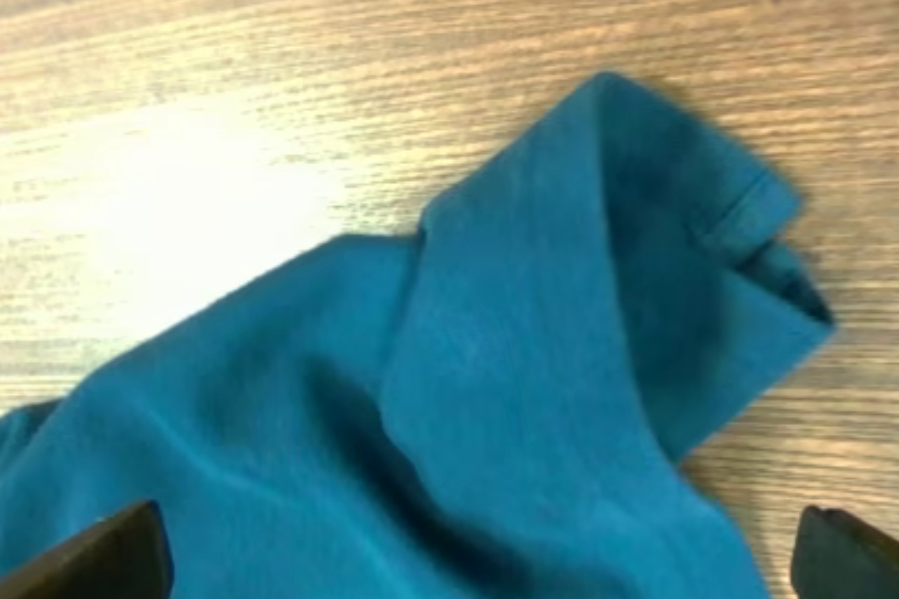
(1) Camera-to-blue fabric at (403, 432) range? No need to be exact.
Solution: 19 cm.
(2) Identify whether the blue fabric at (403, 432) is left or right of the gripper in the image.
Solution: Left.
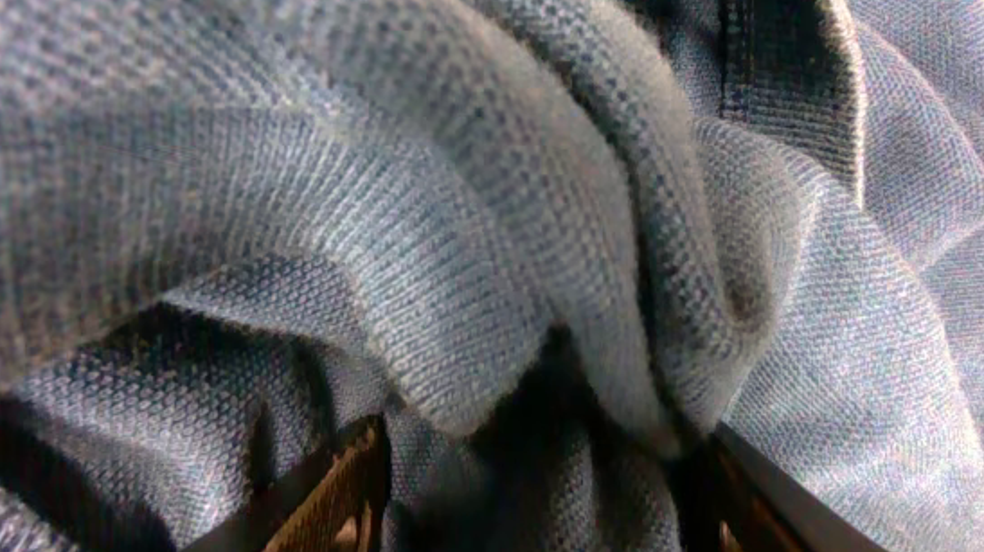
(3) Camera-to-ribbed cloth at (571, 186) range? No need to be exact.
Solution: 7 cm.
